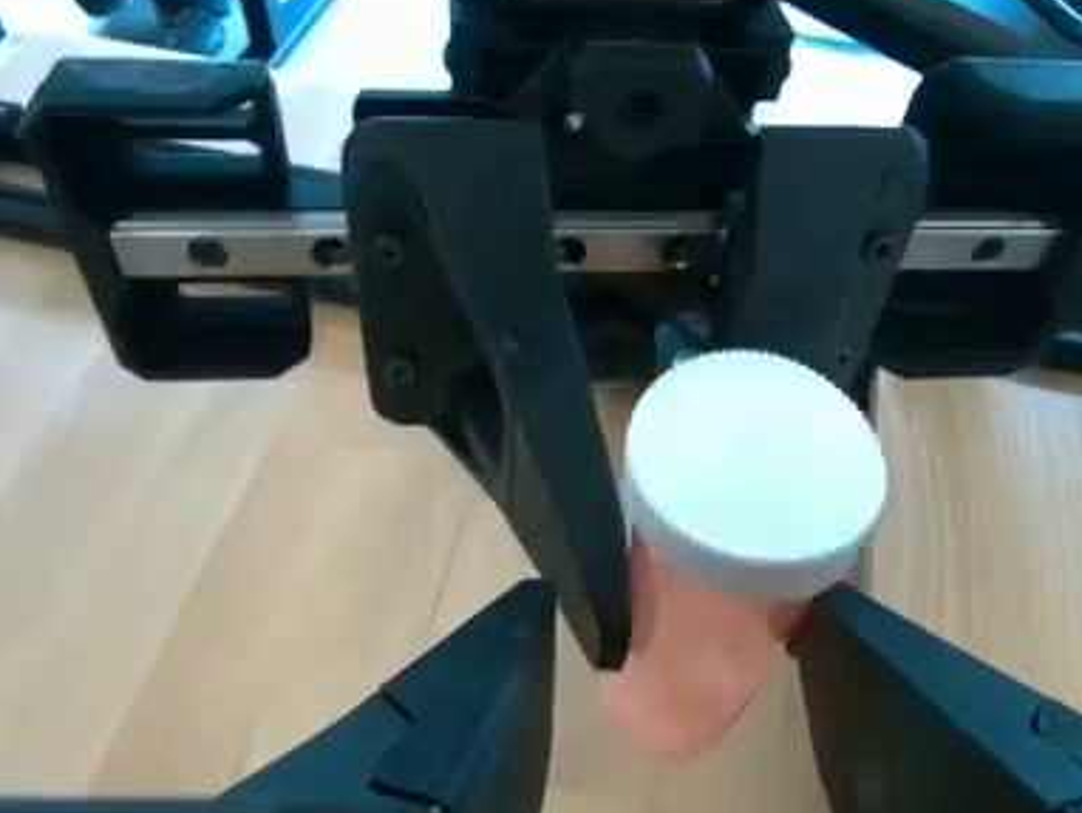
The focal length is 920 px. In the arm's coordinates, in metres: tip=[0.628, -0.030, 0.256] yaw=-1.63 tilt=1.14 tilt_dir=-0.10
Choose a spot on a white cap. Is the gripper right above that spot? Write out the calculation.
White cap: at (752, 448)
Going straight down, the gripper lands at: (679, 633)
Gap right in the image ≈ 0.004 m
Gap up in the image ≈ 0.004 m
Image right, in the arm's axes = (cos(yaw), sin(yaw)) = (cos(-1.63), sin(-1.63)) = (-0.059, -0.998)
Image up, in the arm's axes = (-sin(yaw), cos(yaw)) = (0.998, -0.059)
Move = gap right × image right + gap up × image up = 0.004 × (-0.059, -0.998) + 0.004 × (0.998, -0.059) = (0.004, -0.004) m
New position = tip + move = (0.628, -0.030) + (0.004, -0.004) = (0.632, -0.034) m
Length of the move = √(0.004² + (-0.004)²) = 0.006 m
Lined up (within 0.02 m)? 0.006 < 0.02, so yes
